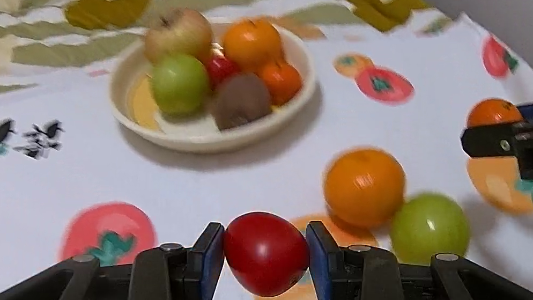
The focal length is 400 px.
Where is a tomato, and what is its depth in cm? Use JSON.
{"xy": [266, 261], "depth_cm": 13.1}
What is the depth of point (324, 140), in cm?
34.2
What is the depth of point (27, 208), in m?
0.290
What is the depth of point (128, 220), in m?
0.285
